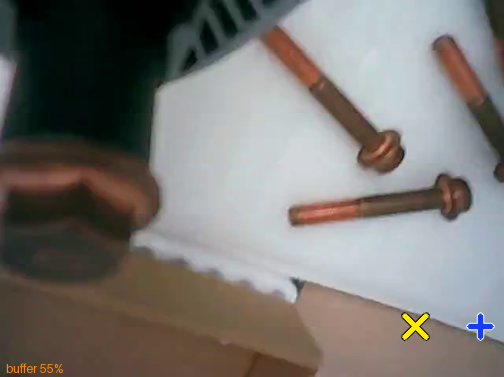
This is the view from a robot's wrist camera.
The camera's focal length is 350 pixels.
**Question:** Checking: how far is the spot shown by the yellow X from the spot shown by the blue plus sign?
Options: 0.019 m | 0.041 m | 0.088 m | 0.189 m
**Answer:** 0.041 m

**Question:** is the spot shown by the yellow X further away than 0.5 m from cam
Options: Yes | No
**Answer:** No

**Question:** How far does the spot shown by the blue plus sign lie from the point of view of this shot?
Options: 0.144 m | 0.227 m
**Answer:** 0.227 m

